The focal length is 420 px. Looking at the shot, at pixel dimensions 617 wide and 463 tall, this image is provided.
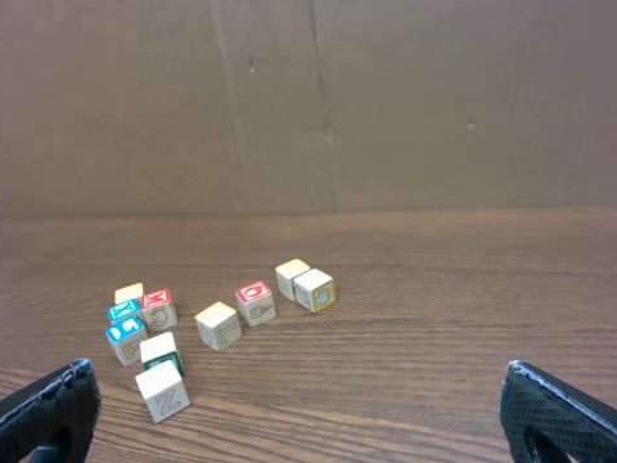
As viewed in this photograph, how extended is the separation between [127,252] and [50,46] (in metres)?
0.371

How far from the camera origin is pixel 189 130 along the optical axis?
2.187 feet

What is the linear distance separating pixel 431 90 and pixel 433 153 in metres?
0.084

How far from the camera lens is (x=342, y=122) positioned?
59.2cm

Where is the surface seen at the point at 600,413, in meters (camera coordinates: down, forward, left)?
(0.030, 0.069, -0.048)

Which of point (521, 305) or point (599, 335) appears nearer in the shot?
point (599, 335)

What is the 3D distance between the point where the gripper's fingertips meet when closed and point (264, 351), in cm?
30.6

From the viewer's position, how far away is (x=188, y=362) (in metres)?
0.391

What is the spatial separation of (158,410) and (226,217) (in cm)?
40.9

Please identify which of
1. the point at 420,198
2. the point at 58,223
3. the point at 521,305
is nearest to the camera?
the point at 521,305

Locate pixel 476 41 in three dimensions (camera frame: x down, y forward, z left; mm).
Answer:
(-229, 505, -202)

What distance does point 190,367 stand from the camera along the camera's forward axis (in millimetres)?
383

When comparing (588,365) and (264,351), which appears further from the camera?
(264,351)

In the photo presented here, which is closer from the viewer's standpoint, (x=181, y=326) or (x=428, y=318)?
(x=428, y=318)

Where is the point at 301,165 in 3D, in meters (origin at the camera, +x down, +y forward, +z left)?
(-0.101, 0.637, 0.011)

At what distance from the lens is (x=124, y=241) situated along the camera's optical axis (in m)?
0.680

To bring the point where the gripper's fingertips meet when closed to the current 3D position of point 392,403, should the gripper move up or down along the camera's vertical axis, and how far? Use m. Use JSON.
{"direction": "down", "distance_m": 0.095}

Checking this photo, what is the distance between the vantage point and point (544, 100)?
0.510 m

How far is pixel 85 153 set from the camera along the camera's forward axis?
748 millimetres

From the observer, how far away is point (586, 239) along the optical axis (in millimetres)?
479

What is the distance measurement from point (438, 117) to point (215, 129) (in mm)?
334

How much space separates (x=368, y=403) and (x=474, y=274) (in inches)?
7.99

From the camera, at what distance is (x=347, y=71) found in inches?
22.05

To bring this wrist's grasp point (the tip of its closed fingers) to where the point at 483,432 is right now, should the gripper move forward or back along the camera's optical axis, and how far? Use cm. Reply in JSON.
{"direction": "forward", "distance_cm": 18.9}

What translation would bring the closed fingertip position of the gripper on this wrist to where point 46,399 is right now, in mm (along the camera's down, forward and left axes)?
(-4, -20, 45)

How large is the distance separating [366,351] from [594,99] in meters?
0.406

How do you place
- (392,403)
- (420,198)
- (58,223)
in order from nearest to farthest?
(392,403) → (420,198) → (58,223)
